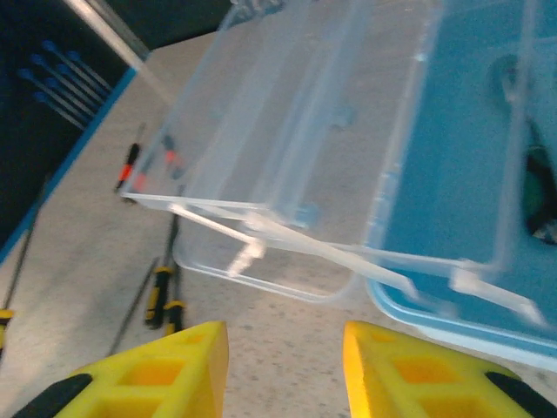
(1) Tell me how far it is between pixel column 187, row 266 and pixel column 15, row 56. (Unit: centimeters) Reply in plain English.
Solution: It's about 58.2 centimeters.
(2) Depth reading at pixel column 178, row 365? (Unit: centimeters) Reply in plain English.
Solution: That's 6.8 centimeters.
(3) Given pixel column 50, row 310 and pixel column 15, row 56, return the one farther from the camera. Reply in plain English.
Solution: Probably pixel column 15, row 56.
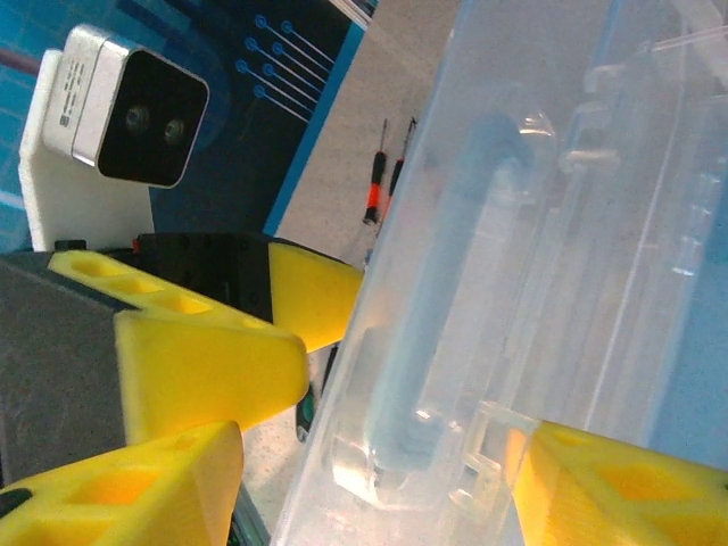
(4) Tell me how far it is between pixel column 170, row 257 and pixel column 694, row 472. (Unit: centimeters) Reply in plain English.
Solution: It's about 16.8 centimeters.
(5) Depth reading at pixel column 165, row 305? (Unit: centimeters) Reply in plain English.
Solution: That's 9.9 centimeters.
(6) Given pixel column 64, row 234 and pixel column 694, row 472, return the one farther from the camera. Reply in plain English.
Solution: Probably pixel column 64, row 234.
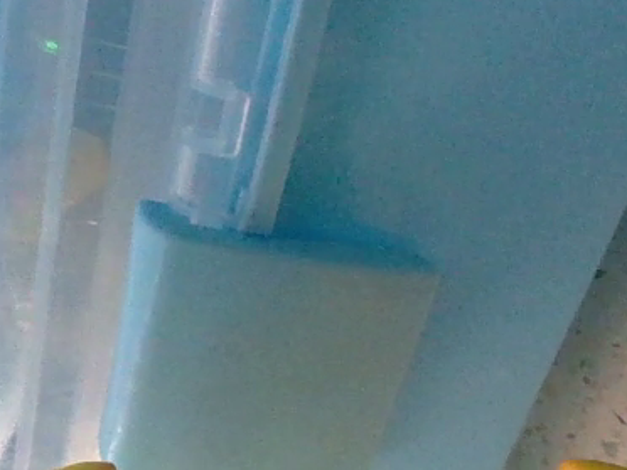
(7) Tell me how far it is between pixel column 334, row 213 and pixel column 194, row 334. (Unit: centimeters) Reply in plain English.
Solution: It's about 2.8 centimeters.
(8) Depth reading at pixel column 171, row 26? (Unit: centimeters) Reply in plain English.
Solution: That's 10.2 centimeters.
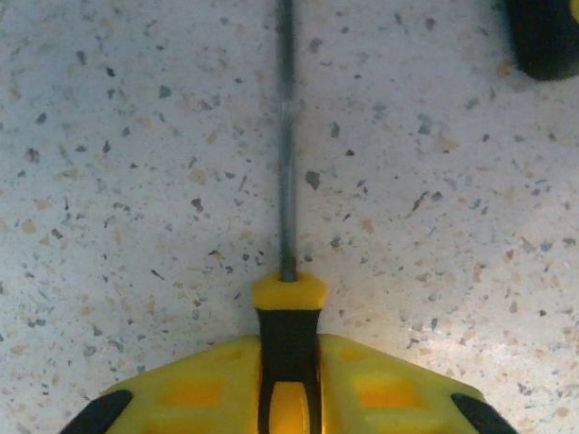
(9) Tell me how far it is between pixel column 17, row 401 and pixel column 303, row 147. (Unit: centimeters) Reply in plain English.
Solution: It's about 10.5 centimeters.
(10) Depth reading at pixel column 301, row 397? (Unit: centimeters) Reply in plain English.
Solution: That's 8.2 centimeters.
